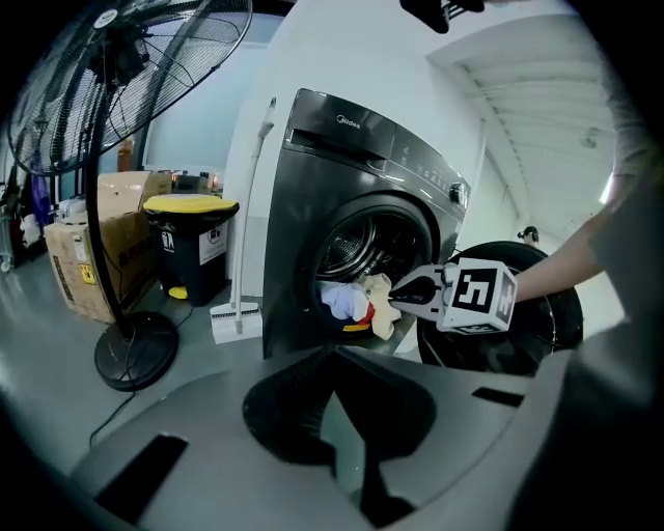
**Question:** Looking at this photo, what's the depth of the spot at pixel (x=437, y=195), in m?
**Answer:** Close to 0.342 m.

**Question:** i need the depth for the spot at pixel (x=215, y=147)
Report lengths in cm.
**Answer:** Roughly 86.6 cm from the viewpoint.

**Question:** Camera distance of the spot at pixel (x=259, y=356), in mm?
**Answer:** Depth: 592 mm.

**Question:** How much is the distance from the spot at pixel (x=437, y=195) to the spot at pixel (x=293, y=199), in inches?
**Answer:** approx 14.2 in

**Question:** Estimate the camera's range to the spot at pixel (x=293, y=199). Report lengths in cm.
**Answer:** Around 26.9 cm.

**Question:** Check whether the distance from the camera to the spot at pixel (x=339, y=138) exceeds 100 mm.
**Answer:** Yes.

